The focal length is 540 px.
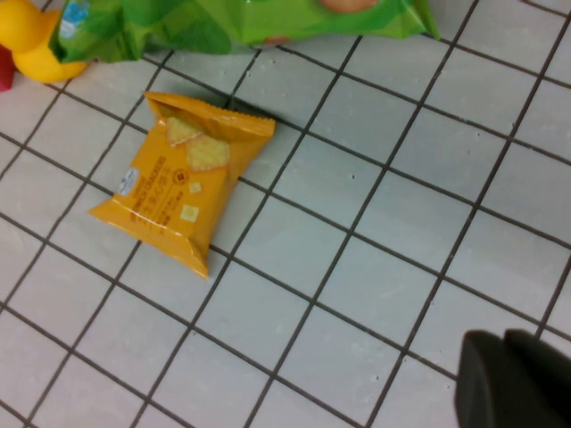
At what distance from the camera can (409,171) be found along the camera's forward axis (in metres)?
0.272

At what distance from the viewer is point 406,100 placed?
28.4cm

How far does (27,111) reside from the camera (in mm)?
316

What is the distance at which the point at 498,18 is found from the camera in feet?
0.955

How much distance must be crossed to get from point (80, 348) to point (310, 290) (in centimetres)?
11.7

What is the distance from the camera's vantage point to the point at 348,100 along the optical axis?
0.289 metres

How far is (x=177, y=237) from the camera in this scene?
256mm

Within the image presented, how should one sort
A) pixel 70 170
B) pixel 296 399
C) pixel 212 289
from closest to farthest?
pixel 296 399 < pixel 212 289 < pixel 70 170

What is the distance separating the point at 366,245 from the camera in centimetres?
26.4

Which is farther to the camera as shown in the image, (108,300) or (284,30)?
(108,300)

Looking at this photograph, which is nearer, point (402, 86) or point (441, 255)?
point (441, 255)

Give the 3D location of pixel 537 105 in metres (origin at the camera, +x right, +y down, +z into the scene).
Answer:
(0.127, -0.061, 0.274)

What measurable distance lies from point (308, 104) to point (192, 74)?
0.070m

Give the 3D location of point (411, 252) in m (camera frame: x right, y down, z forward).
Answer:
(0.062, 0.013, 0.260)

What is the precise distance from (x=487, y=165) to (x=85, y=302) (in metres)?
0.212

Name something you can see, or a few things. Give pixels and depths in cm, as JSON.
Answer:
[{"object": "counter", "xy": [375, 224], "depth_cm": 26.6}]

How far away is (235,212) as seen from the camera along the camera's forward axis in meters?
0.278

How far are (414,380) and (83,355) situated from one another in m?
0.159
